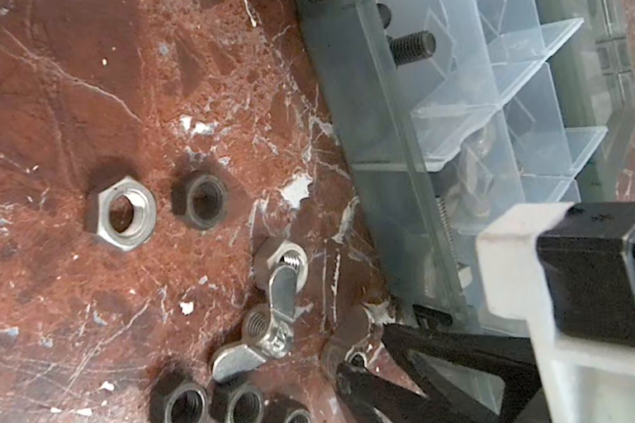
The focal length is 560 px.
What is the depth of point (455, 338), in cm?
25.1
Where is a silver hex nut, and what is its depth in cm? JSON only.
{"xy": [121, 217], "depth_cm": 21.8}
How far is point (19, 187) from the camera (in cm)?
19.5
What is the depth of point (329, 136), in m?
0.29
